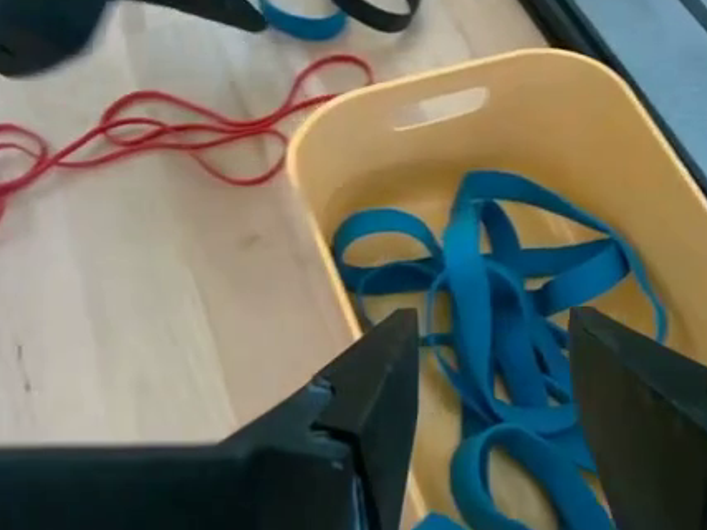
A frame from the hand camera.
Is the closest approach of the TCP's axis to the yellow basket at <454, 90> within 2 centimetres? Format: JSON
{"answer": false}
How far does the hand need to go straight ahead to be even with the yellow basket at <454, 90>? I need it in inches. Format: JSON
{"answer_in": 5.4}
